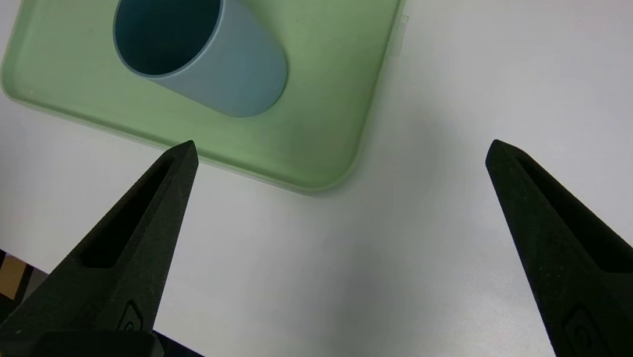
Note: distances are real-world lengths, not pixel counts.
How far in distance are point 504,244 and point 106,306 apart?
8.96 inches

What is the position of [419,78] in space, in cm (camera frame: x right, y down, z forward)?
(7.1, -6.9, 26.0)

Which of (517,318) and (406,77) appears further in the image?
(406,77)

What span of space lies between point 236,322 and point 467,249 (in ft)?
0.564

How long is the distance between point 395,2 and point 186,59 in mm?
154

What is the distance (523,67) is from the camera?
0.794 feet

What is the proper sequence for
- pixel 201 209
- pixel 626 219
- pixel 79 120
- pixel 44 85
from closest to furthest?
pixel 626 219, pixel 201 209, pixel 79 120, pixel 44 85

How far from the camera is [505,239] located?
0.235 m

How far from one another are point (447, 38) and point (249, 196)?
18.2 cm

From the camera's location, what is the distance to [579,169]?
22.7cm

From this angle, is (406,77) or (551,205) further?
(406,77)

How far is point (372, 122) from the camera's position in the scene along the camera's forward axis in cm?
26.7

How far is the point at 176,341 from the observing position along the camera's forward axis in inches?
11.63

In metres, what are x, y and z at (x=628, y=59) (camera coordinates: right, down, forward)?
(0.186, -0.071, 0.226)

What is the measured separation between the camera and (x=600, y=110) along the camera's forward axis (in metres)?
0.227

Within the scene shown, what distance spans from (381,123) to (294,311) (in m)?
0.146

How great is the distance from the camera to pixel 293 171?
0.279m

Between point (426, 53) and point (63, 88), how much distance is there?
337 mm

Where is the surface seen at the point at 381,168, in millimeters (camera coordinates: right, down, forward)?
(45, -7, 262)

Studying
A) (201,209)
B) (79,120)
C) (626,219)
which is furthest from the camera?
(79,120)

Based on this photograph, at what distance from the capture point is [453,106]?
0.252 metres

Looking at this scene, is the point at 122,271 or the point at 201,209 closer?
the point at 122,271

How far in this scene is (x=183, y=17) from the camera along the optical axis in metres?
0.240
